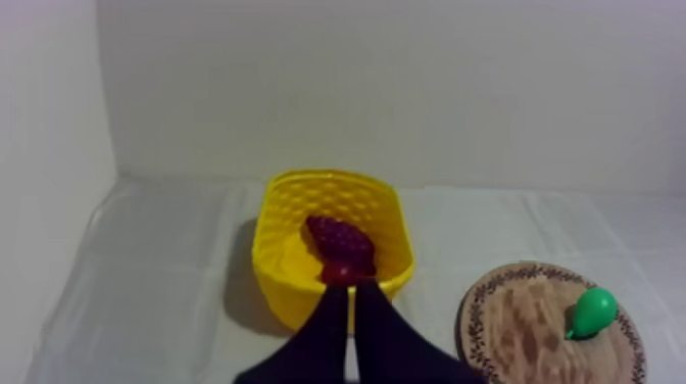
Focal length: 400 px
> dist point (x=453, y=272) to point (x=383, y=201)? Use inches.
approximately 6.1 inches
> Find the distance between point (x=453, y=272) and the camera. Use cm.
approximately 58.5 centimetres
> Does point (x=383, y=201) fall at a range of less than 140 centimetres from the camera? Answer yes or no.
yes
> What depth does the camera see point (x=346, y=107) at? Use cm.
approximately 67.8 centimetres
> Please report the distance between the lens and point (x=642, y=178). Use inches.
approximately 30.7 inches
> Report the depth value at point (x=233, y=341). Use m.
approximately 0.468 metres
